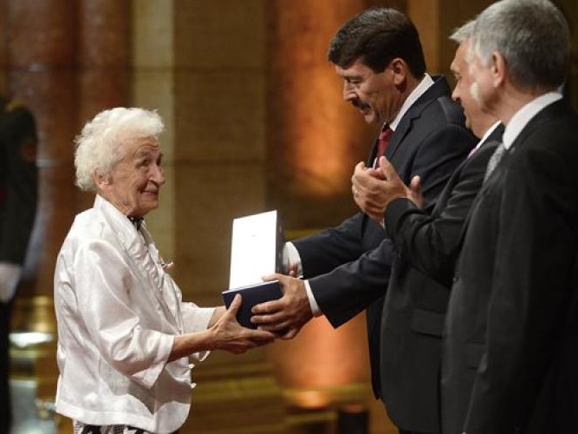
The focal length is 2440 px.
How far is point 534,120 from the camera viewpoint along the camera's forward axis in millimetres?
5243

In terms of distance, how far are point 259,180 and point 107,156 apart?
17.8 feet

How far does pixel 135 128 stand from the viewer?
6.99 meters

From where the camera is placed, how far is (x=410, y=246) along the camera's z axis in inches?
242

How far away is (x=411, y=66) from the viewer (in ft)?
24.8

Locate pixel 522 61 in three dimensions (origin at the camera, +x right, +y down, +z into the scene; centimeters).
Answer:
(51, -34, 527)

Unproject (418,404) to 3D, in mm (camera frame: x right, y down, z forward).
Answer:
(355, 516, 6711)

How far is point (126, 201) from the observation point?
275 inches

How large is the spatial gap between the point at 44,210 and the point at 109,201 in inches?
212

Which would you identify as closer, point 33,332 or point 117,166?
point 117,166

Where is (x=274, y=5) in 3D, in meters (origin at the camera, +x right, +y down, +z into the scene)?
(-0.08, -1.09, 12.66)

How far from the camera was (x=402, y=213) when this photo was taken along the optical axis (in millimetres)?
6274

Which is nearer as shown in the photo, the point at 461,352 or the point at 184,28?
the point at 461,352

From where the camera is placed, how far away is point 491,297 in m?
5.12

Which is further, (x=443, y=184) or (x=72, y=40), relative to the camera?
(x=72, y=40)

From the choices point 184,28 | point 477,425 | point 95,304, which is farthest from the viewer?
point 184,28

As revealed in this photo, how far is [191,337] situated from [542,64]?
1.86 meters

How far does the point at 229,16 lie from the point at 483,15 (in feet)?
22.0

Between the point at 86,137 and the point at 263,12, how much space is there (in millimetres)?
5343

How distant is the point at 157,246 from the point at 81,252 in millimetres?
5192

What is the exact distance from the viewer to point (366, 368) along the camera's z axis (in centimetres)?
1282

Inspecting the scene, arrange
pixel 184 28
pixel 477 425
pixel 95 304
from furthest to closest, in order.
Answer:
1. pixel 184 28
2. pixel 95 304
3. pixel 477 425

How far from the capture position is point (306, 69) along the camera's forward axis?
41.8 ft
